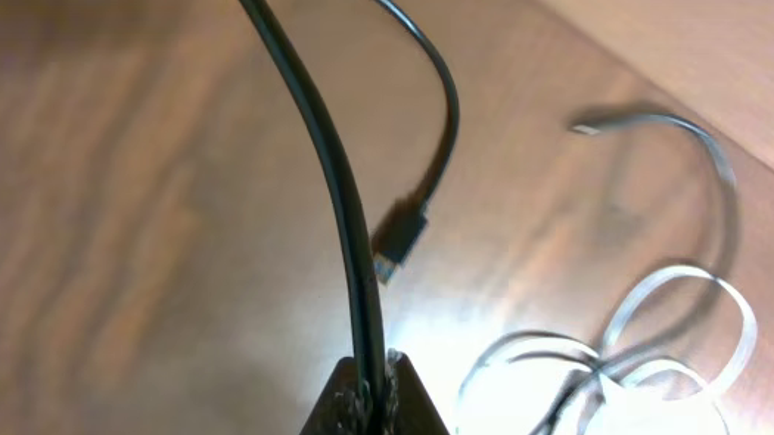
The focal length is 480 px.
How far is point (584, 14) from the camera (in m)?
0.245
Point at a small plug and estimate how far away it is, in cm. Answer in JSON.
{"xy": [398, 232], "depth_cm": 24.7}
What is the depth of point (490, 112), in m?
0.251
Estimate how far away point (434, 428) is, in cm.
6.6
